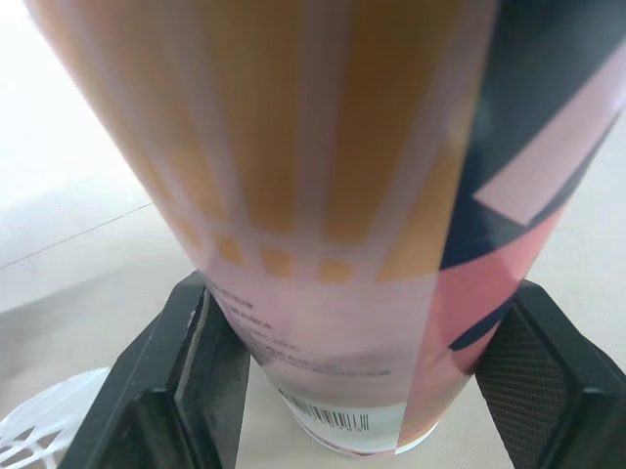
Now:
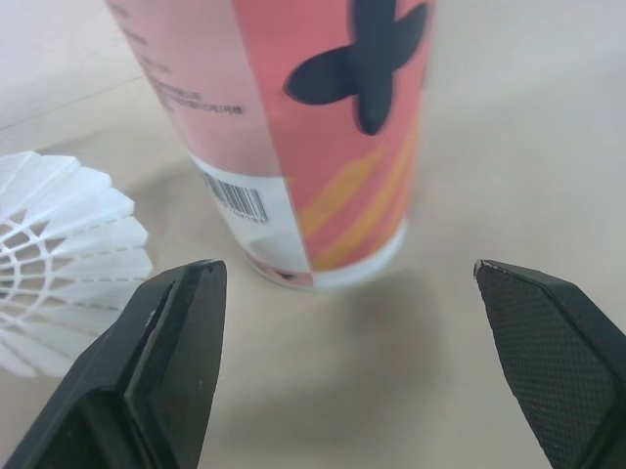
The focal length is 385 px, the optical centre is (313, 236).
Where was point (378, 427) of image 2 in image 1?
out of view
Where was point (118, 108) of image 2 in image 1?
[116, 254]
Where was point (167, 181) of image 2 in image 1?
hidden
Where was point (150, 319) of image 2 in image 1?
on the gripper
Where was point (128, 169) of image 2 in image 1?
hidden
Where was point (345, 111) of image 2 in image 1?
moved
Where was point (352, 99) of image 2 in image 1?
moved
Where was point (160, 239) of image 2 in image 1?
hidden
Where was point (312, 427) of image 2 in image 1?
out of view
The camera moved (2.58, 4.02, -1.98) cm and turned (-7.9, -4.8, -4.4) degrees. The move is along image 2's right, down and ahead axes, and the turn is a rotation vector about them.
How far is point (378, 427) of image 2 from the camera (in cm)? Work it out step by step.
In image 1: out of view, so can't triangulate
Depth ≈ 9.3 cm
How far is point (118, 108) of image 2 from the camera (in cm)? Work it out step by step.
In image 1: (116, 254)
Lens distortion: small
Without the rotation = (116, 254) rotated by (7.9, 4.8, 4.4) degrees = (155, 188)
Parallax in y = 188 − 108 = 80 px
Pixels from centre = 188 − 236 = -48 px
Depth = (focal length × move down − pixels from centre × move ahead) / parallax = (385 × 4.02 − (-48) × (-1.98)) / 80 = (1547.7 − 95.04) / 80 = 1452.66 / 80 = 18.2 cm
